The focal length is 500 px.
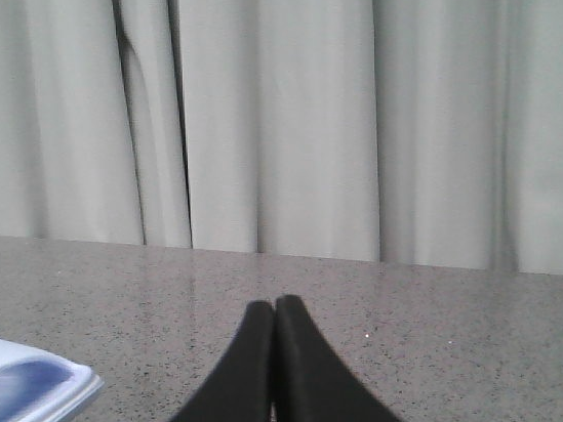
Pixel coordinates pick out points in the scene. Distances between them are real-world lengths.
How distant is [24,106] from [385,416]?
80.3cm

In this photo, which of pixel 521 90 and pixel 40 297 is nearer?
pixel 40 297

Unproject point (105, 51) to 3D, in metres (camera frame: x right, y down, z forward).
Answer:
(-0.240, -0.217, 0.680)

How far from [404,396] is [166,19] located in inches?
21.18

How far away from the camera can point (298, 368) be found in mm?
83

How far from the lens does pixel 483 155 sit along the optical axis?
622 mm

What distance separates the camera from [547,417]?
0.36 meters

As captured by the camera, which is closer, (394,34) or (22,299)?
(22,299)

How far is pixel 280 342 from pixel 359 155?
56.5 cm

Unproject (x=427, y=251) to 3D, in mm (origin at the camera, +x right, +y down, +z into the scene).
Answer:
(188, 52, 655)

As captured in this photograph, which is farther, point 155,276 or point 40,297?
point 155,276

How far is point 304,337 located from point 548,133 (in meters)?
0.60

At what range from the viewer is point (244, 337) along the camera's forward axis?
3.70 inches

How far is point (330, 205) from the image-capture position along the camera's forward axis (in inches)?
26.25

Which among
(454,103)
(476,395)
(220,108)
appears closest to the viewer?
(476,395)

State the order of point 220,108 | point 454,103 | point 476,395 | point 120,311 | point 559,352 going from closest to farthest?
point 476,395, point 559,352, point 120,311, point 454,103, point 220,108

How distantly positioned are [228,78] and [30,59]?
31.6 cm

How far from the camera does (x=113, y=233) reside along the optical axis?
0.74 metres

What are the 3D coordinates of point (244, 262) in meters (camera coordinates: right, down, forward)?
(-0.049, 0.068, 0.659)

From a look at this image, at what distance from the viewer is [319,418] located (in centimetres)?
6.9

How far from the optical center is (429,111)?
0.61 meters

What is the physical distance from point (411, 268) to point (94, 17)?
20.93 inches

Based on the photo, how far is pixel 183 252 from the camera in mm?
700
